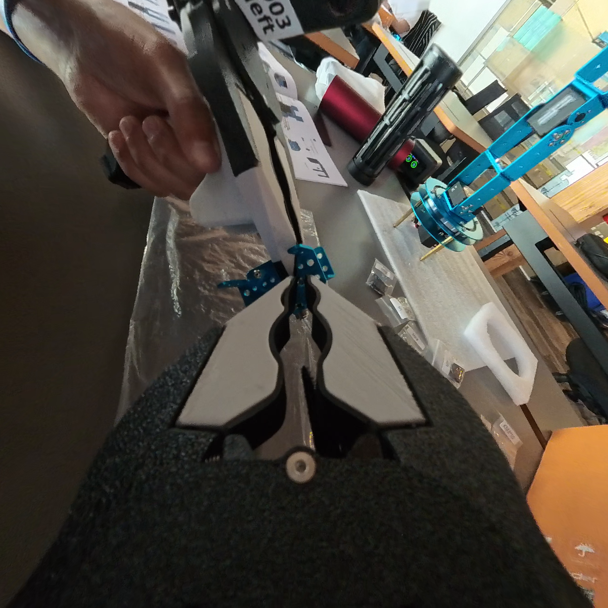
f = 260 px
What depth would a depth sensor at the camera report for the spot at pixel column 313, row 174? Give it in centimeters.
38.4
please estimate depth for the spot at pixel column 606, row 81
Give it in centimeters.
265.3
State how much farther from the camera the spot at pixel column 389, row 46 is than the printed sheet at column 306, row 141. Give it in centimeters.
120.2
